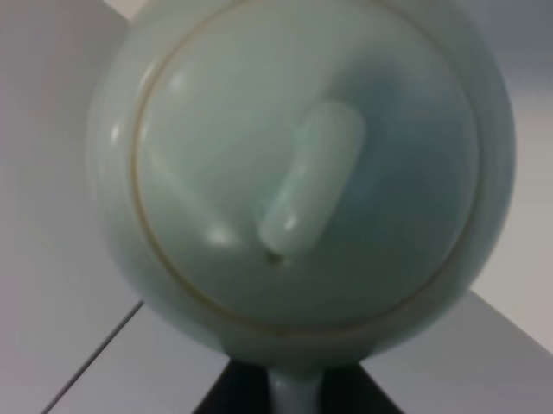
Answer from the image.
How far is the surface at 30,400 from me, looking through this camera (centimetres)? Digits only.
41.4

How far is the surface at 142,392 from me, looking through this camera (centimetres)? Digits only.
41.4

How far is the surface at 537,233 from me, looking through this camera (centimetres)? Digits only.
24.1

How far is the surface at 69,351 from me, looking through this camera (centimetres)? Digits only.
41.6

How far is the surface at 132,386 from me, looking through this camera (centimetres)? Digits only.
41.5

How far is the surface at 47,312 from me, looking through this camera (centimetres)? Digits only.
41.4

